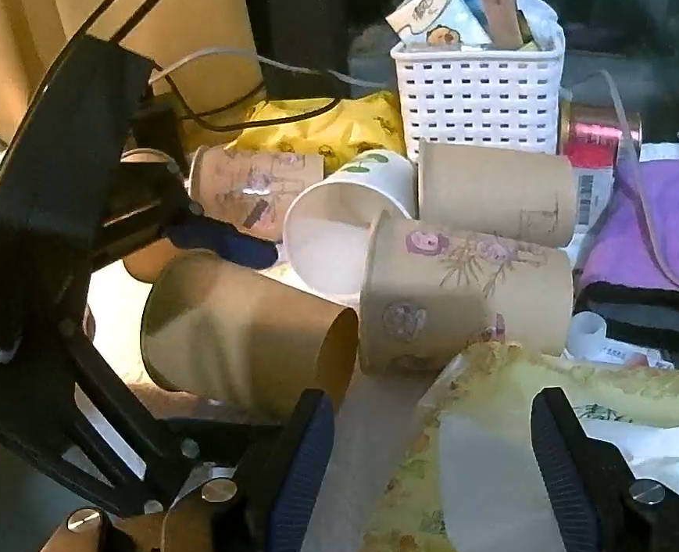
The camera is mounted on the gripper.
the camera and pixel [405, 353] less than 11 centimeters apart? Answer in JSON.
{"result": false}
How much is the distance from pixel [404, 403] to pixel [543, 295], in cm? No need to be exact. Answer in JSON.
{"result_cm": 8}
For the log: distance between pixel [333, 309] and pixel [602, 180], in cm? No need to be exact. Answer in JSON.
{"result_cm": 17}
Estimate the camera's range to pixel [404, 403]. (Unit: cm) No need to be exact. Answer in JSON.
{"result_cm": 21}
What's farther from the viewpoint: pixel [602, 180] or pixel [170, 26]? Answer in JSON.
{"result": "pixel [170, 26]"}
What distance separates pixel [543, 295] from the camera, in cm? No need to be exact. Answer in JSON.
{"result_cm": 18}
